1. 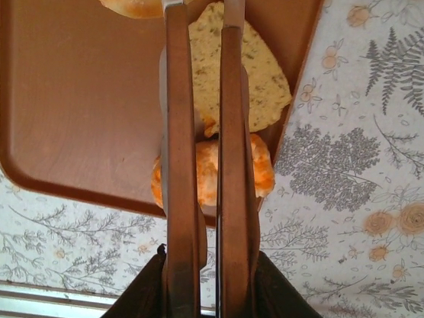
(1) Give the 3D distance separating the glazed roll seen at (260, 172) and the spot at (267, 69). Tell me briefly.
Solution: Looks like 8.8 centimetres.
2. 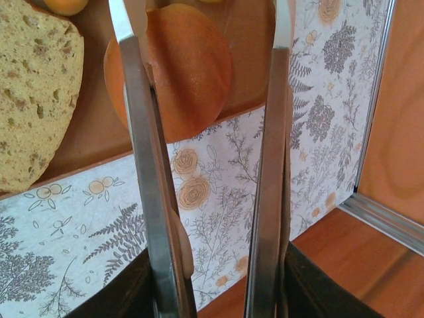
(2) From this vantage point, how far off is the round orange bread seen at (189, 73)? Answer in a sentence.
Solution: I'd say 15.8 centimetres.
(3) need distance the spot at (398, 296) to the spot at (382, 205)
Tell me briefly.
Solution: About 17.8 centimetres apart.
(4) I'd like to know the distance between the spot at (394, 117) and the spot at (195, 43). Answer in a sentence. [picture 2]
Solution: I'd say 42.4 centimetres.
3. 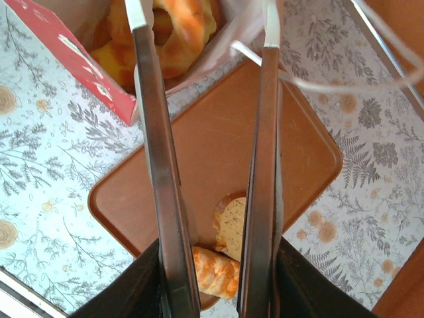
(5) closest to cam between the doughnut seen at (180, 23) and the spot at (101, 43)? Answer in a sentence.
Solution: That's the doughnut seen at (180, 23).
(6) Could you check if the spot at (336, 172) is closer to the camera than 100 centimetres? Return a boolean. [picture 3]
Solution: true
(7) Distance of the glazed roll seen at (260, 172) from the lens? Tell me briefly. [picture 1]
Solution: Looks like 26.2 centimetres.
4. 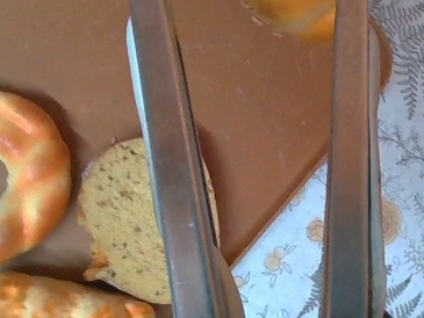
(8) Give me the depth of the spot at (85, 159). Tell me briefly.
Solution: Around 30.8 centimetres.
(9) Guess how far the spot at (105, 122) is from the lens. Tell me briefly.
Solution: Looks like 31.3 centimetres.
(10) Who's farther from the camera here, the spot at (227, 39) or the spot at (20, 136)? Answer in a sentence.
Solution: I think the spot at (227, 39).
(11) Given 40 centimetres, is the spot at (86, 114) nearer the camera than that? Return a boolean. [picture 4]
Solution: true
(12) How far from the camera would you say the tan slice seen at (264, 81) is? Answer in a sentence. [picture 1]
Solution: The depth is 25.7 centimetres.
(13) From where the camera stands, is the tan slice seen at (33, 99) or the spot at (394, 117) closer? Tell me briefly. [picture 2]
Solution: Looks like the tan slice seen at (33, 99).
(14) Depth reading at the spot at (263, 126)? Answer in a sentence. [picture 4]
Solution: It's about 33.7 centimetres away.
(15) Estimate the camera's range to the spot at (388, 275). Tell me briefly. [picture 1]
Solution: Maybe 34.7 centimetres.
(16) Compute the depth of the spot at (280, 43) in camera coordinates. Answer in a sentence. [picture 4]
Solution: I'd estimate 34.5 centimetres.
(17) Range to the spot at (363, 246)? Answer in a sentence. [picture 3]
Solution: It's 51.5 centimetres away.
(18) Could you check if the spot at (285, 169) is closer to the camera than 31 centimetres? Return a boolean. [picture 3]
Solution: false
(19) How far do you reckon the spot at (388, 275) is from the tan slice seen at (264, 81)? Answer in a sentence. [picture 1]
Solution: They're about 27.4 centimetres apart.
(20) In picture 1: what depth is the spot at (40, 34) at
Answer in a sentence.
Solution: Its depth is about 26.2 centimetres.
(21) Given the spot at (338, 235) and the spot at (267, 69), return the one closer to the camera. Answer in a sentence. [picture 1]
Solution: The spot at (267, 69) is in front.
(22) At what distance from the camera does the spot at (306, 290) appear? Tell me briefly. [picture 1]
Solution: 35.0 centimetres from the camera.
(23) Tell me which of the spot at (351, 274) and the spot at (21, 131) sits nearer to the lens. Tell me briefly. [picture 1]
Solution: the spot at (21, 131)
